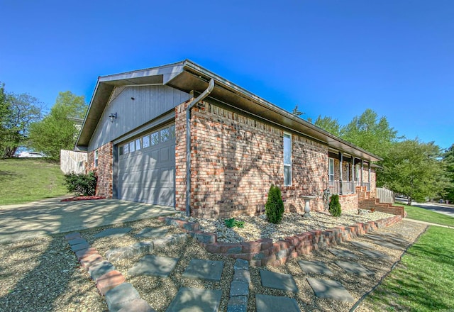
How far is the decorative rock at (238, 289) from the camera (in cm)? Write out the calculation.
Endpoints: (230, 288), (248, 288)
Real size: about 21.2 cm
Apparent size = 248 - 230 = 18 px
Focal length: about 200 px
Distance from the camera = focal length * real size / apparent size = 200 * 21.2 / 18 = 235.6 cm
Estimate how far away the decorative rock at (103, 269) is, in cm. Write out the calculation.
Endpoints: (89, 275), (111, 262)
Real size: about 27.5 cm
Apparent size = sqrt((111 - 89)^2 + (275 - 262)^2) = 26 px
Distance from the camera = focal length * real size / apparent size = 200 * 27.5 / 26 = 211.5 cm
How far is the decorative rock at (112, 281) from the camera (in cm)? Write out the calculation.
Endpoints: (97, 289), (121, 273)
Real size: about 28.9 cm
Apparent size = sqrt((121 - 97)^2 + (289 - 273)^2) = 29 px
Distance from the camera = focal length * real size / apparent size = 200 * 28.9 / 29 = 199.3 cm
